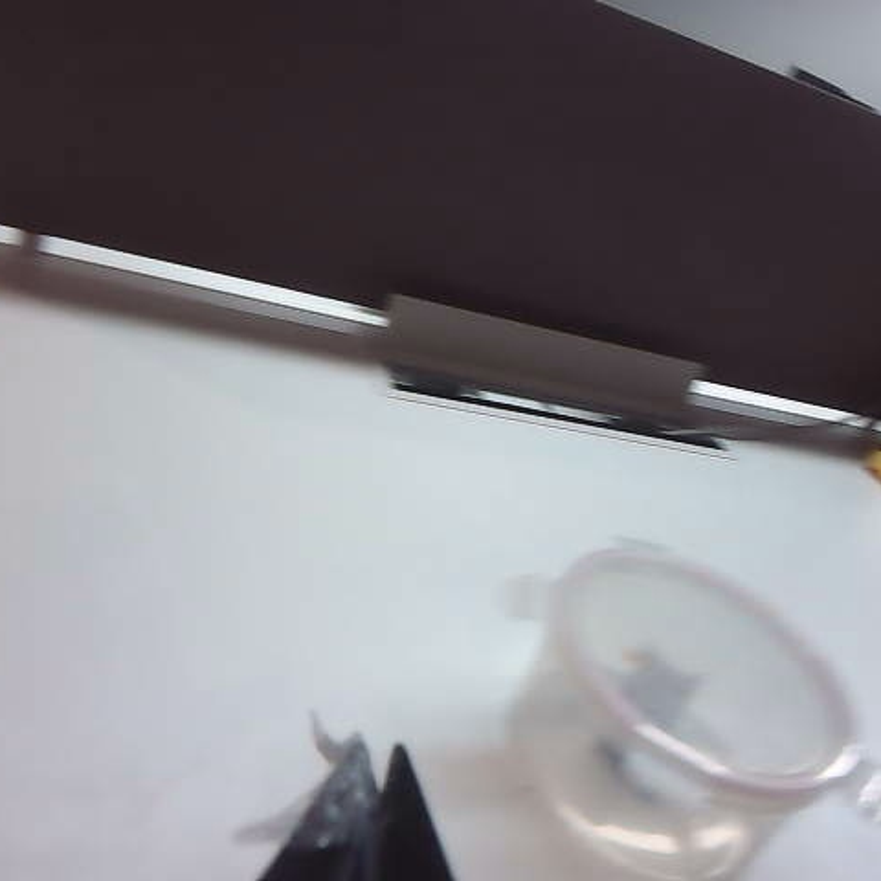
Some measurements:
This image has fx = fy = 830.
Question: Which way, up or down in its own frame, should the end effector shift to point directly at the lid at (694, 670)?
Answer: down

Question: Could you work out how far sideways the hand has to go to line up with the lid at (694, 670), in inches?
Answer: right: 4.8 inches

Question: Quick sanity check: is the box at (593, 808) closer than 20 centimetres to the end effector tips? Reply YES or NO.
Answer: NO

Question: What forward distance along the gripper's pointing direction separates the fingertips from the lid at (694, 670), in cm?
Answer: approximately 24.5 centimetres

